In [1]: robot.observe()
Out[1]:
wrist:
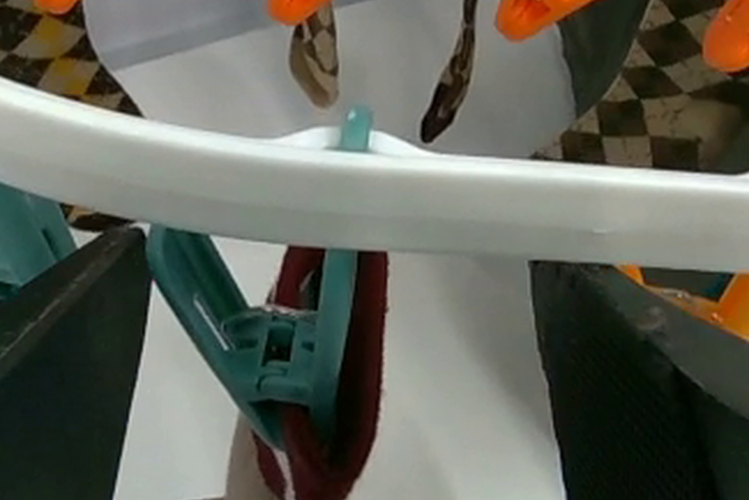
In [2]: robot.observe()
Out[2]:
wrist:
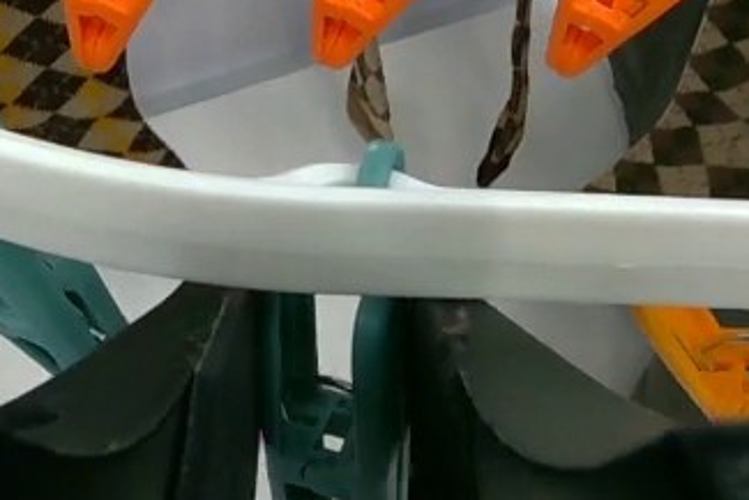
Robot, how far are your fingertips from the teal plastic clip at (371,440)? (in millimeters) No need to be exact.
34 mm

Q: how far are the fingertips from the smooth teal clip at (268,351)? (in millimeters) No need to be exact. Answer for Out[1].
19 mm

